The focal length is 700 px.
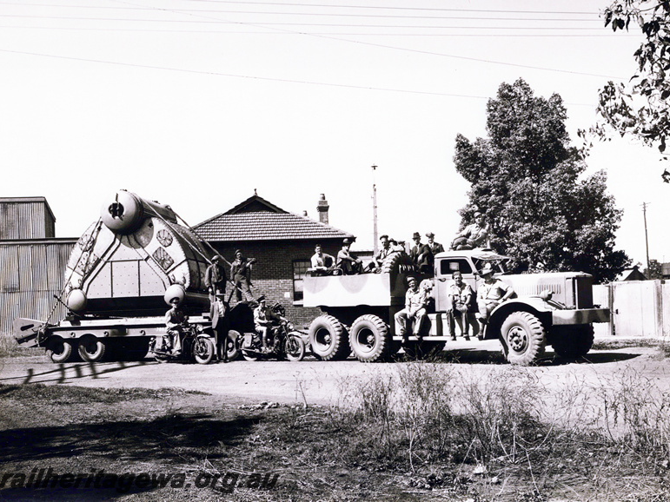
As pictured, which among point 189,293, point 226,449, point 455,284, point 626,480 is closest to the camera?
point 626,480

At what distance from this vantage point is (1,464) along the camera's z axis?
635 centimetres

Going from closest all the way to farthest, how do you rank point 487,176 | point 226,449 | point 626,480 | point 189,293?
point 626,480, point 226,449, point 189,293, point 487,176

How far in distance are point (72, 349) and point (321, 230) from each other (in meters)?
14.0

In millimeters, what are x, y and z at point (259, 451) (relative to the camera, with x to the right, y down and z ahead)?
(-723, 1917, 6684)

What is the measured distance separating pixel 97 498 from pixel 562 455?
3941mm

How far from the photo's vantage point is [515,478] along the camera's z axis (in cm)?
580

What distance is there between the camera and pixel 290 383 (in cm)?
1222

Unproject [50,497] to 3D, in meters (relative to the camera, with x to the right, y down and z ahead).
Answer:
(-2.16, 1.87, 5.31)

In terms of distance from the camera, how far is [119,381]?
1317 cm

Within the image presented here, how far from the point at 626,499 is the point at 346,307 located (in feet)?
39.1

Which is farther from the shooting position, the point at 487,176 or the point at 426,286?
the point at 487,176

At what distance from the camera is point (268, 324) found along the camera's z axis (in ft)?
55.0

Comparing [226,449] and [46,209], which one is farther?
[46,209]

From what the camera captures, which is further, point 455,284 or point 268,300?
point 268,300

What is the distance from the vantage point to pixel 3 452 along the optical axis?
6835 mm

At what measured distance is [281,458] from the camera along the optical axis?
6.42 meters

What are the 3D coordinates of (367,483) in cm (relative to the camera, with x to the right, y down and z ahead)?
(26, 190, 570)

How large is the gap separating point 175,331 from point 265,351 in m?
2.27

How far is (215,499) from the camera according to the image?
522cm

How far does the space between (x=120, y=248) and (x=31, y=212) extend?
46.9 feet

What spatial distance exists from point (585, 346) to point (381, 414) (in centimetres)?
912

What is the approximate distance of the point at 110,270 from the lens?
1866 centimetres
